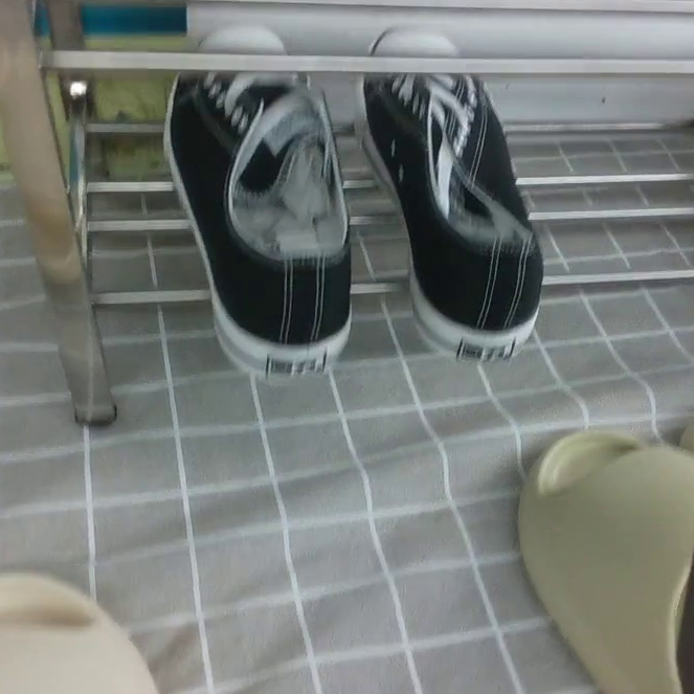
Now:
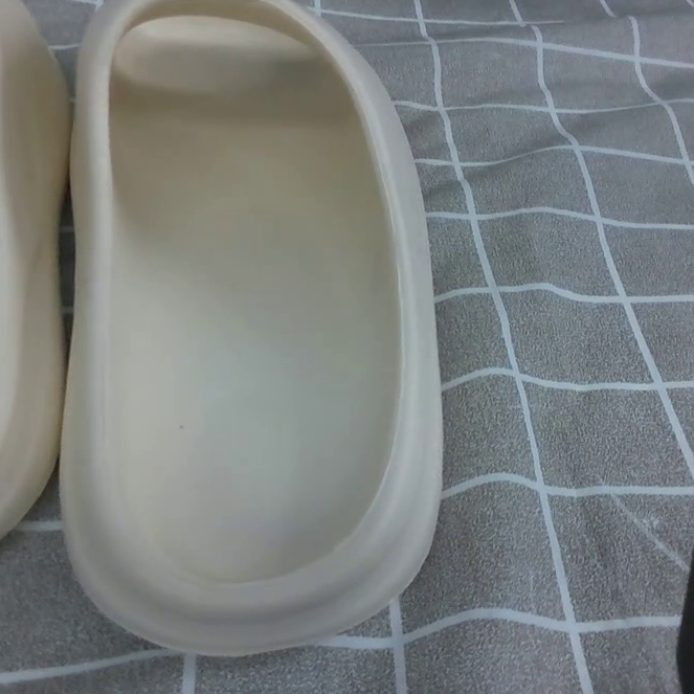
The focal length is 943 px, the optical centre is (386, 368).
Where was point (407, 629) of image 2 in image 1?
out of view
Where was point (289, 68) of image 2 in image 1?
out of view
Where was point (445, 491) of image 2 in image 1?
out of view
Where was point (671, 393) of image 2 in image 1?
out of view
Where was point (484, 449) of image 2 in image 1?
out of view
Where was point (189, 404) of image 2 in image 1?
out of view
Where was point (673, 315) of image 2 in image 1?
out of view
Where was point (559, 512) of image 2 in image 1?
out of view
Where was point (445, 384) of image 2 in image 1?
out of view
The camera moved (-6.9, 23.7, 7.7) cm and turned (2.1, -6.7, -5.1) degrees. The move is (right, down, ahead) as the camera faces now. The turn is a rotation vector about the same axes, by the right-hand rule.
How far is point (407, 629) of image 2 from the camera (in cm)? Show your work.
In image 1: out of view, so can't triangulate
Estimated depth ≈ 21.9 cm
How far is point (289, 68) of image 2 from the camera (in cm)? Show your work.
In image 1: out of view, so can't triangulate
Estimated depth ≈ 29.0 cm
